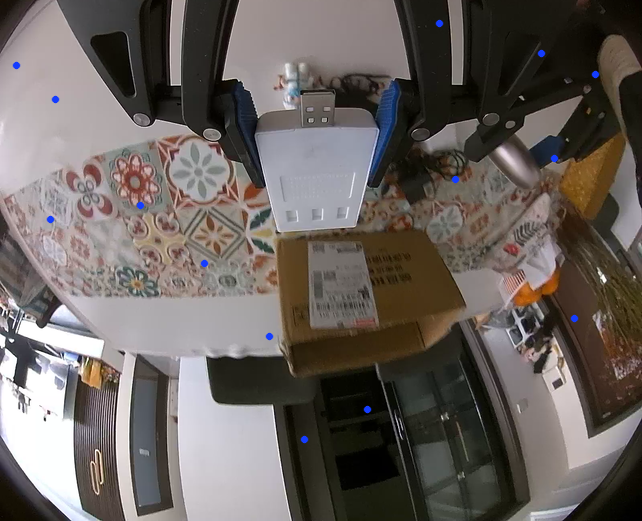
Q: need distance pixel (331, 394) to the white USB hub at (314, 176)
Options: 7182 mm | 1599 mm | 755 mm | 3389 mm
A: 3389 mm
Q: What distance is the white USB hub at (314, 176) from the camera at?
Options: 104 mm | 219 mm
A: 104 mm
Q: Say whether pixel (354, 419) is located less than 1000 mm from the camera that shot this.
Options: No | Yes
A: No
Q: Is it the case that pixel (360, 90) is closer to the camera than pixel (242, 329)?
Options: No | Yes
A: Yes
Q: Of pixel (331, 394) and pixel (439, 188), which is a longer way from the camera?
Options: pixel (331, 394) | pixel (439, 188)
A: pixel (331, 394)
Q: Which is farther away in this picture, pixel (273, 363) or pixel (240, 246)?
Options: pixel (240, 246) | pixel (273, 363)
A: pixel (273, 363)
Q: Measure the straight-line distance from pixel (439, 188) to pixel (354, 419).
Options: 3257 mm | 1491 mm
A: 3257 mm
